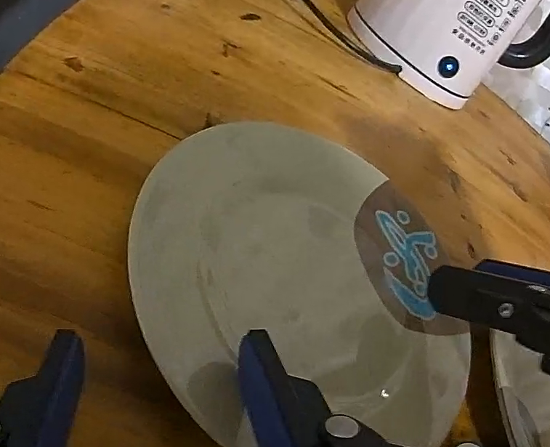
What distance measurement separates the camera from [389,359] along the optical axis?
0.549 feet

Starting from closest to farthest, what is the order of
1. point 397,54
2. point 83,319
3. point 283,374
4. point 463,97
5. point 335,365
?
1. point 283,374
2. point 83,319
3. point 335,365
4. point 397,54
5. point 463,97

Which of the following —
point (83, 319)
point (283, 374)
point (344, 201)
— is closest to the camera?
point (283, 374)

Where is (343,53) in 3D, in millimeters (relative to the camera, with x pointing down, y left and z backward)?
(-135, -61, -342)

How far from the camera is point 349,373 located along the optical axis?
156mm

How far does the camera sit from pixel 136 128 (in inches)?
7.21

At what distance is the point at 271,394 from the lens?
89 millimetres

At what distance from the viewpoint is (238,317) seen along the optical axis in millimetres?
143

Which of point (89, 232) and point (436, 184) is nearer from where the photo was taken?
point (89, 232)

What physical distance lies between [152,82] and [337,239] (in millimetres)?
115

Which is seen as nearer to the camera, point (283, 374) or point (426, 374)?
point (283, 374)

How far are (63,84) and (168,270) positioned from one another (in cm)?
10.9

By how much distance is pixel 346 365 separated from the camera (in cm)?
15.7

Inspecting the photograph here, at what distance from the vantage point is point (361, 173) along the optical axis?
21.1 centimetres

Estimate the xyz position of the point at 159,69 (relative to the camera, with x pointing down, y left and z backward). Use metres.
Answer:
(-0.080, 0.056, -0.214)

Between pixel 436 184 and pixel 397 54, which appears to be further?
pixel 397 54

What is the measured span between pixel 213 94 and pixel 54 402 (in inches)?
7.01

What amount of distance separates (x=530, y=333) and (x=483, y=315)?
2.2 centimetres

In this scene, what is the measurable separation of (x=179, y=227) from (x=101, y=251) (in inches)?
1.12

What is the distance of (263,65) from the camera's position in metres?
0.264

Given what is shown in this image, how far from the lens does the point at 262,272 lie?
160 mm

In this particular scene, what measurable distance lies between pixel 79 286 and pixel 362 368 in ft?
0.347

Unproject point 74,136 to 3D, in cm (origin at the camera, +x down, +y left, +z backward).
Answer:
(-3.6, 7.9, -16.4)
